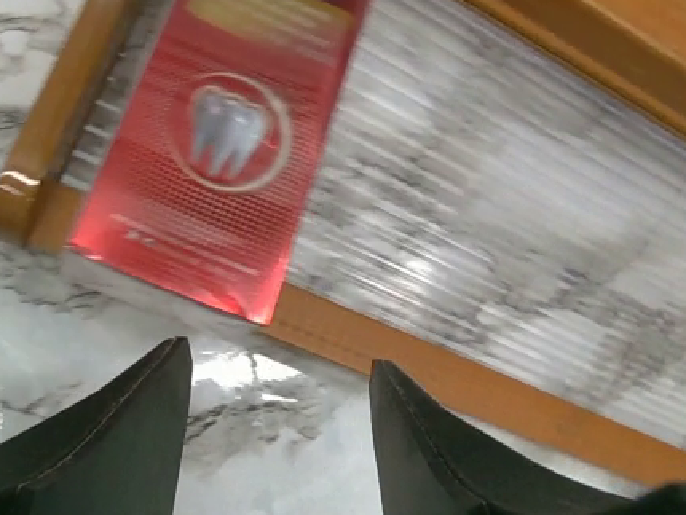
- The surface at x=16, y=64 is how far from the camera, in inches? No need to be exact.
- 8 in
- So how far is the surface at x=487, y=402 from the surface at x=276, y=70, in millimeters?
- 142 mm
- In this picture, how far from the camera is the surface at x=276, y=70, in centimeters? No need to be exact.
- 18 cm
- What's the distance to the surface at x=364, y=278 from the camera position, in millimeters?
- 254 mm
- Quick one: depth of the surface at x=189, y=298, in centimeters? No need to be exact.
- 16 cm
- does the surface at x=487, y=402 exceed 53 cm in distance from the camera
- No
